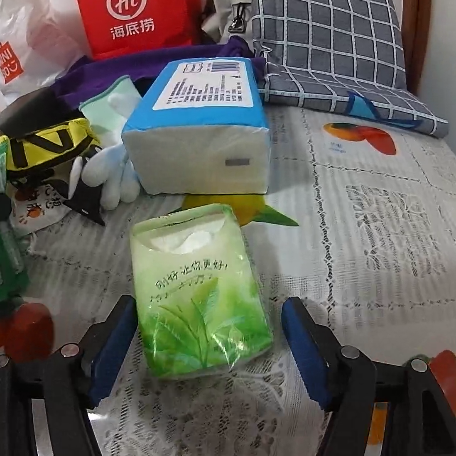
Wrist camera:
(1) From this photo, how wide is the light green tissue pack at (201, 314)?
Solution: about 2.0 in
(2) Find the depth of the light green tissue pack at (201, 314).
Solution: about 3.9 in
